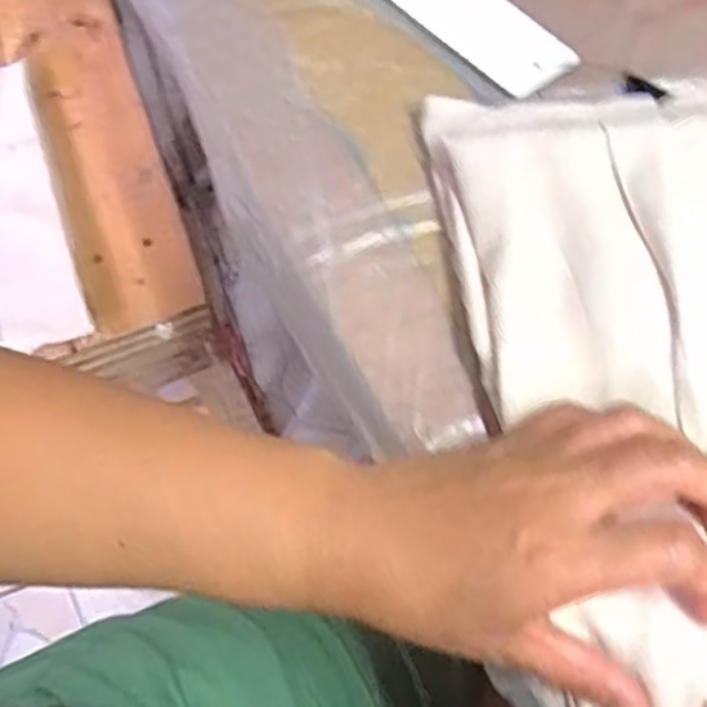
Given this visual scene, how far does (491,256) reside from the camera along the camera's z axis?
1.176ft

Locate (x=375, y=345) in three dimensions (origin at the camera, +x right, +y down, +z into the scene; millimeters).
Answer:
(9, -3, 368)

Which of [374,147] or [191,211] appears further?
[191,211]

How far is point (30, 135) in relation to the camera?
66.7cm

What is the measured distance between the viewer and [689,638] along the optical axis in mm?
290

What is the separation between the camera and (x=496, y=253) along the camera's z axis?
35.7cm

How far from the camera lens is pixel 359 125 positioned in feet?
1.371

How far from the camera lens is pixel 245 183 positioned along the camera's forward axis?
0.413 metres

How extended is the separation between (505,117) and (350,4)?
0.122 metres

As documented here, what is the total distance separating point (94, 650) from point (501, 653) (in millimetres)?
243

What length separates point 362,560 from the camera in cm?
28.6

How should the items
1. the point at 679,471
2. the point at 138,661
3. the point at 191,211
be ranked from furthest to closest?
the point at 191,211 > the point at 138,661 > the point at 679,471

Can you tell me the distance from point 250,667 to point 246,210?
223mm

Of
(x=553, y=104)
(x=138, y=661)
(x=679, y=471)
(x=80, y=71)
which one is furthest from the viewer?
(x=80, y=71)

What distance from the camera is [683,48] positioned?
435 millimetres

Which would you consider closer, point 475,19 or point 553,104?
point 553,104

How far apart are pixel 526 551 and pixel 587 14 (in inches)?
11.94

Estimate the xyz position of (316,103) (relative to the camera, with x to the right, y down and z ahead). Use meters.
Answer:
(-0.018, -0.123, 0.424)

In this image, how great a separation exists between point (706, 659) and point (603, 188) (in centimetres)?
18.3

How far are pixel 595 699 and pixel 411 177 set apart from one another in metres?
0.231

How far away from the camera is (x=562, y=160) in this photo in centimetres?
36.5

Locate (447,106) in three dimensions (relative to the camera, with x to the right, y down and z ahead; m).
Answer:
(0.044, -0.115, 0.400)

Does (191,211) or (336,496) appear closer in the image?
(336,496)
